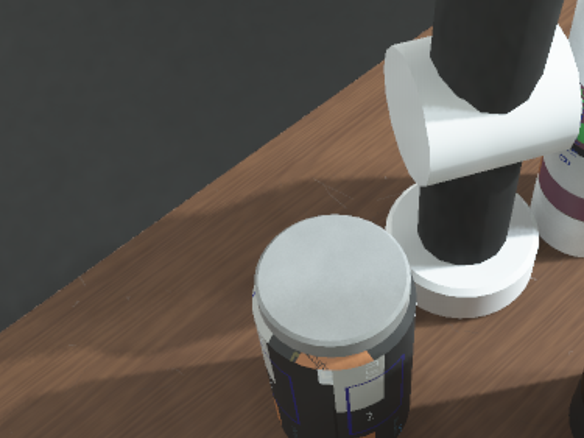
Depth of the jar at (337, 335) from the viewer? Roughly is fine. I'd estimate 42 centimetres.
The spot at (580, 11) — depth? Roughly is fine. Its depth is about 48 centimetres.
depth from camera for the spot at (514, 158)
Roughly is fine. 48 centimetres, roughly.
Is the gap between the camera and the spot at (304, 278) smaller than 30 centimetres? no
